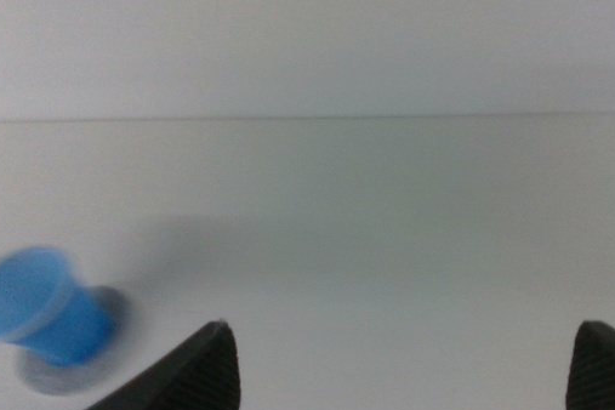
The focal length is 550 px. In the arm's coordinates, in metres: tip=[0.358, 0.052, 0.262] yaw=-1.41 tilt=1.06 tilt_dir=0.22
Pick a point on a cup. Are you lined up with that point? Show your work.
Cup: pixel (41, 302)
Where the gripper would land, going straight down: below the image
Gap right in the image ≈ -0.251 m
Gap up in the image ≈ 0.144 m
Image right, in the arm's axes = (cos(yaw), sin(yaw)) = (cos(-1.41), sin(-1.41)) = (0.160, -0.987)
Image up, in the arm's axes = (-sin(yaw), cos(yaw)) = (0.987, 0.160)
Move = gap right × image right + gap up × image up = -0.251 × (0.160, -0.987) + 0.144 × (0.987, 0.160) = (0.102, 0.271) m
New position = tip + move = (0.358, 0.052) + (0.102, 0.271) = (0.460, 0.323) m
Distance to move = √(0.102² + 0.271²) = 0.290 m
Lined up (within 0.02 m)? 0.290 ≥ 0.02, so no
